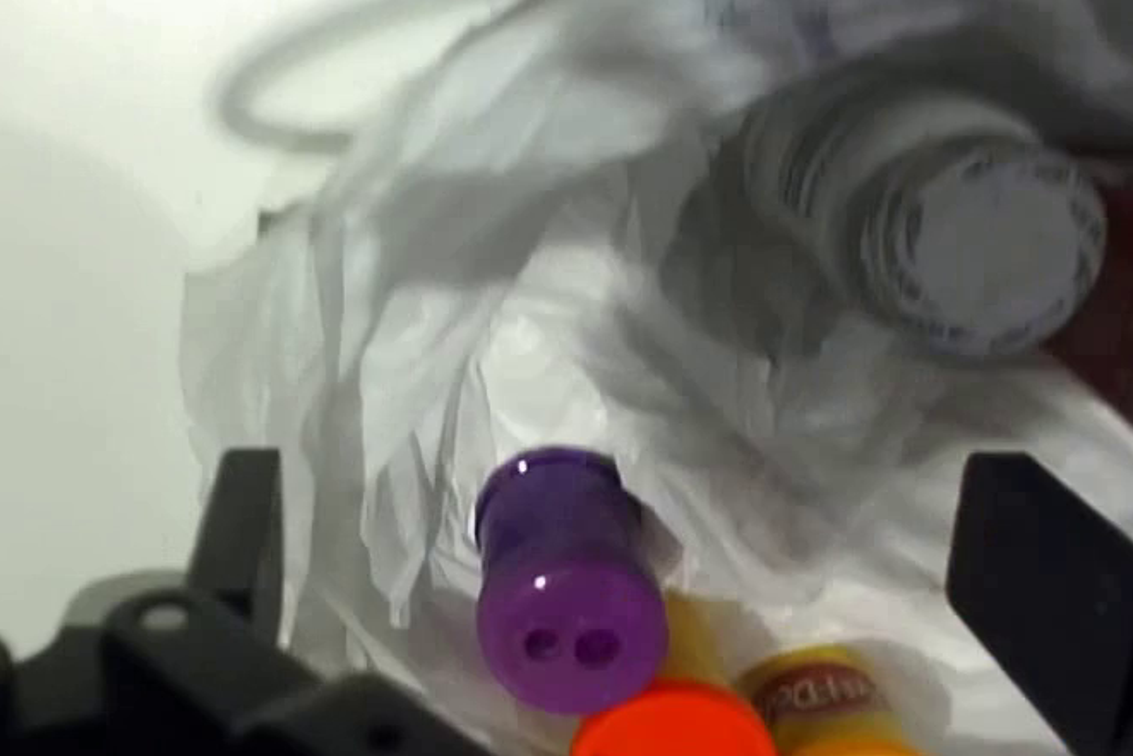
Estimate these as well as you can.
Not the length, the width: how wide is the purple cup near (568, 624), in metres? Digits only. 0.042
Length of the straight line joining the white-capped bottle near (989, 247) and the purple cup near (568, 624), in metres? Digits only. 0.127
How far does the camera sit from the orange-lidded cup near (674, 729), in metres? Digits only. 0.307
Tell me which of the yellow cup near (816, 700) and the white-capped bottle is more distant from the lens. yellow cup
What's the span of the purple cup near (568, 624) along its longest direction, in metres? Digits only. 0.071
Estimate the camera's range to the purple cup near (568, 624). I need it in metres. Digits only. 0.295
